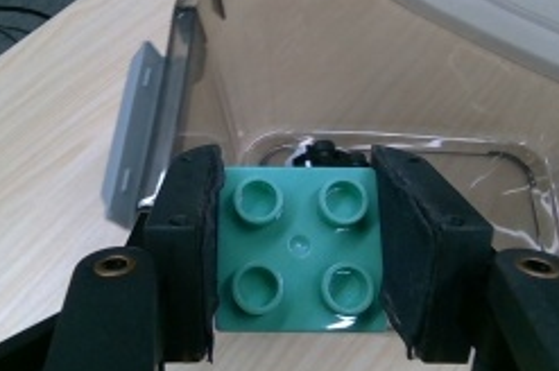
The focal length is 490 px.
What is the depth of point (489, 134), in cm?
32.1
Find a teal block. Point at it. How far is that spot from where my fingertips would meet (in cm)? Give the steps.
Where the fingertips would meet: pixel (297, 191), depth ≈ 11.2 cm
Teal block: pixel (297, 229), depth ≈ 9.5 cm
Ahead = object depth - fingertip depth = 9.5 - 11.2 = -1.7 cm
Right of the fingertips ≈ -0.2 cm
Down from the fingertips ≈ 0.6 cm
Distance = sqrt(ahead^2 + right^2 + down^2) = sqrt((-1.7)^2 + (-0.2)^2 + 0.6^2) = 1.8 cm
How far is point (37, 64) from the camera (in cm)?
37.5
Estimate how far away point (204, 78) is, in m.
0.231
